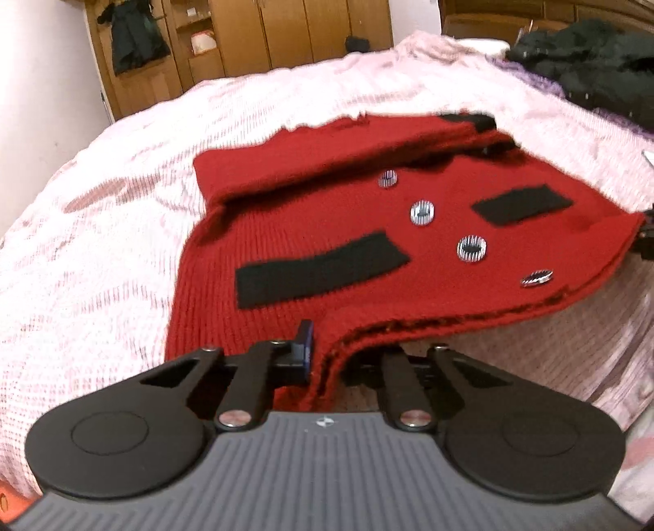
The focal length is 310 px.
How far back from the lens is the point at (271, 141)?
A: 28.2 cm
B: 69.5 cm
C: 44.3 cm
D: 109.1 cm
C
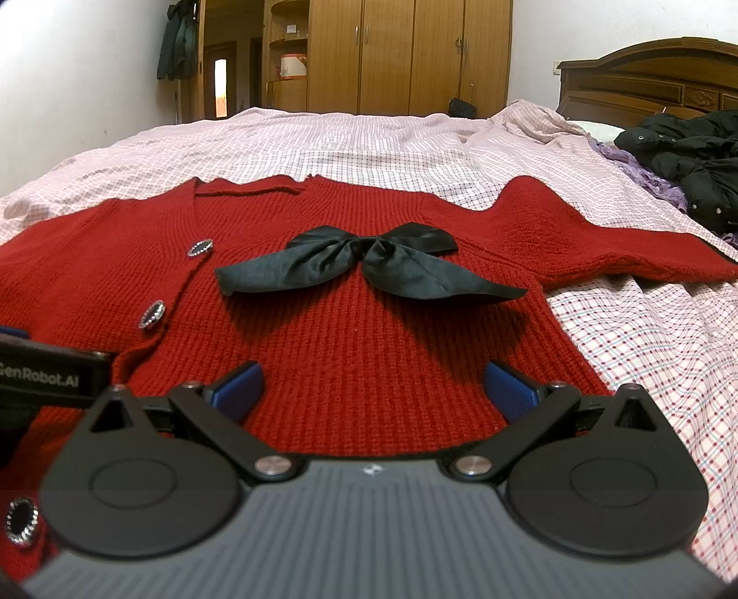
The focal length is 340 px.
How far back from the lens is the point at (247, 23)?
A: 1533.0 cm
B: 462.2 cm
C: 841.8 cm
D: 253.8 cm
D
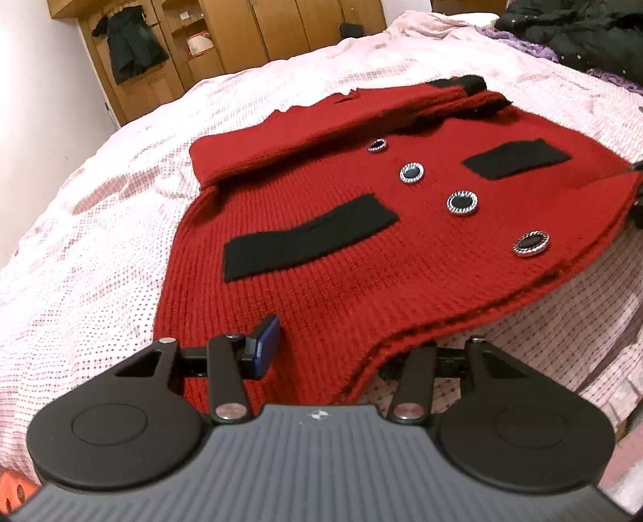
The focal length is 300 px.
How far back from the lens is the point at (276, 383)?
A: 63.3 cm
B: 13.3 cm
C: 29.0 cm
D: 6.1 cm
B
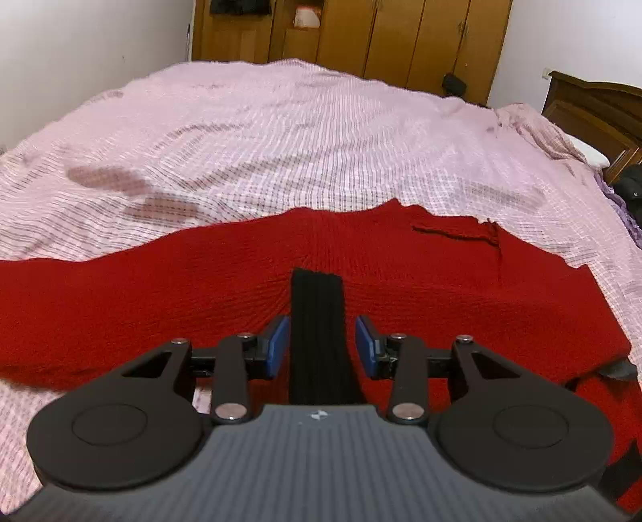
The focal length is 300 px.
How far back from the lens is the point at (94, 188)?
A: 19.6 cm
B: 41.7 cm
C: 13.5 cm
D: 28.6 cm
D
